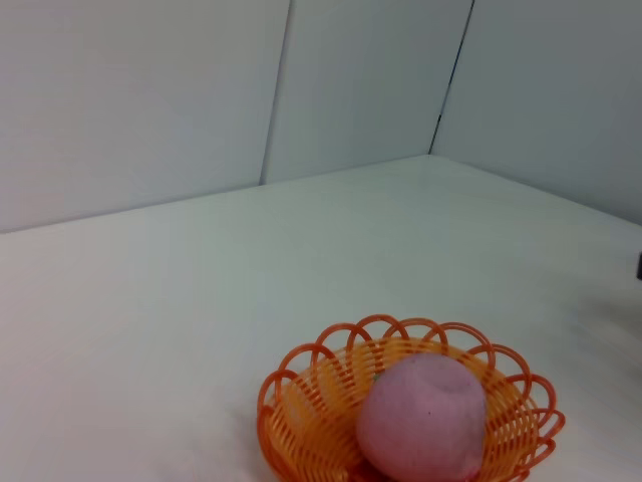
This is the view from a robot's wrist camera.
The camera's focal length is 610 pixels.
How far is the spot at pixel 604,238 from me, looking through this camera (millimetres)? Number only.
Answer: 709
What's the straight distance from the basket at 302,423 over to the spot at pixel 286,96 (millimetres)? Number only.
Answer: 396
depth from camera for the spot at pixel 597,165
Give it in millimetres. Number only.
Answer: 802
